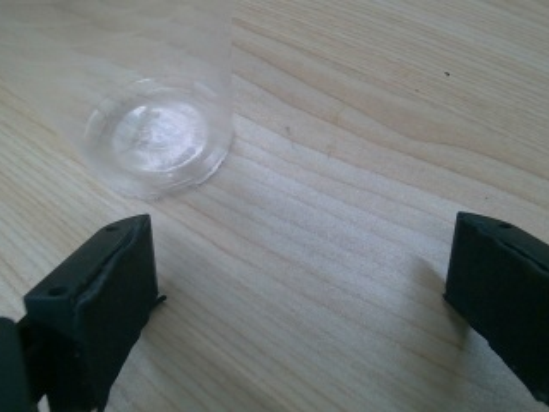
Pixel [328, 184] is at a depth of 11.7 centimeters.
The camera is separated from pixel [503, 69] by 14.3 centimeters.
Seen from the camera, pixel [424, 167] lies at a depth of 12.1 centimeters.
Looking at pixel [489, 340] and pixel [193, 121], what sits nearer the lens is pixel [489, 340].
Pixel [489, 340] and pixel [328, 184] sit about 6.0 centimeters from each other.
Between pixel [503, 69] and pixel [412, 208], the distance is 7.6 centimeters.
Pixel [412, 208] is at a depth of 11.3 centimeters.
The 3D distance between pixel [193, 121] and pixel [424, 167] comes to 7.8 centimeters.
